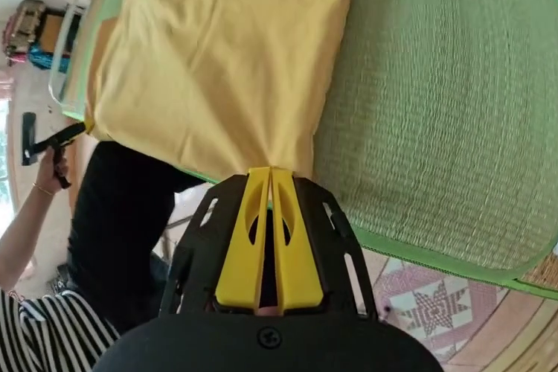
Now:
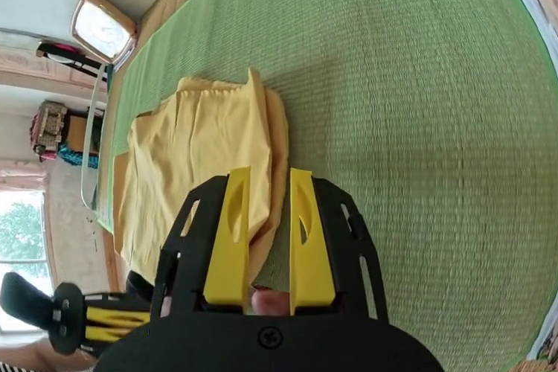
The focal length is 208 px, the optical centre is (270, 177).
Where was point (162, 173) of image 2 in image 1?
[172, 10]
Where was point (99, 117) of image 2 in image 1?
[78, 15]
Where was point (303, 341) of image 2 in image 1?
on the gripper
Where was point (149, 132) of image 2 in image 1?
out of view
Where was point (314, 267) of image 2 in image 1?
moved
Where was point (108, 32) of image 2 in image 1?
out of view
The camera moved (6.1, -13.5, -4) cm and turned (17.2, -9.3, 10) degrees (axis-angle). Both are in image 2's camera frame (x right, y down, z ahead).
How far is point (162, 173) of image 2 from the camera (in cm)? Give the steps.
Match in image 1: (172, 10)
Lens distortion: too large to triangulate
Estimated depth ~ 36.0 cm
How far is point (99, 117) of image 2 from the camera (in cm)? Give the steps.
Match in image 1: (78, 15)
Lens distortion: too large to triangulate
Estimated depth ~ 181.4 cm
